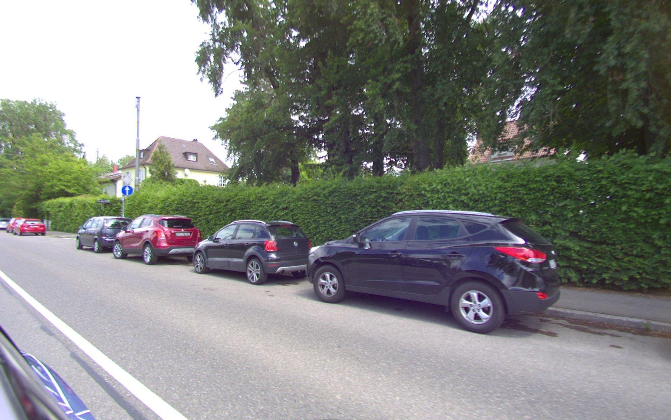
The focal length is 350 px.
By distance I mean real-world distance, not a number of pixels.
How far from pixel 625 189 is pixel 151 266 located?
502 inches

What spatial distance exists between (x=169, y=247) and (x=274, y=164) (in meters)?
11.4

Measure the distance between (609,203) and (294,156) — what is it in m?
18.6

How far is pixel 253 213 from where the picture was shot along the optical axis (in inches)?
553

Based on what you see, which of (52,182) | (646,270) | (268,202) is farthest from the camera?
(52,182)

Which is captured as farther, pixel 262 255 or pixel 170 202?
pixel 170 202

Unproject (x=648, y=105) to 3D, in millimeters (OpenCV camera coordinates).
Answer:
(6270, -1979, 6872)

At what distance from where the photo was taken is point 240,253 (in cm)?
859

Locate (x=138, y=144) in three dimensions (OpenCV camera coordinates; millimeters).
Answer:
(-12667, -4147, 22981)

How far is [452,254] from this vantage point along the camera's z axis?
5.01 meters

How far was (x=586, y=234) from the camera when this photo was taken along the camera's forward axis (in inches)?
288

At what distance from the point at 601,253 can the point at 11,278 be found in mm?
13711

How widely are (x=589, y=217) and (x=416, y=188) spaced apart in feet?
12.6

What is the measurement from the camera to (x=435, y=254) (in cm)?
511

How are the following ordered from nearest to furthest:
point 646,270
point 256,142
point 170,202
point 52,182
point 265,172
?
point 646,270 < point 170,202 < point 256,142 < point 265,172 < point 52,182

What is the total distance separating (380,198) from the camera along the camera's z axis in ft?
33.2

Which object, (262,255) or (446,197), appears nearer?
(262,255)

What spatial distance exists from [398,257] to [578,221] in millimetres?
4355

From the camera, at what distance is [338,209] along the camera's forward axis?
1163cm

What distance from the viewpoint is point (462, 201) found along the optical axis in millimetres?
8620

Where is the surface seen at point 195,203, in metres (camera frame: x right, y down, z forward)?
(-6.42, -0.26, 16.62)

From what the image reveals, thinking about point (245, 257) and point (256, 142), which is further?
point (256, 142)

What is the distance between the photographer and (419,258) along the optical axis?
5.20 metres
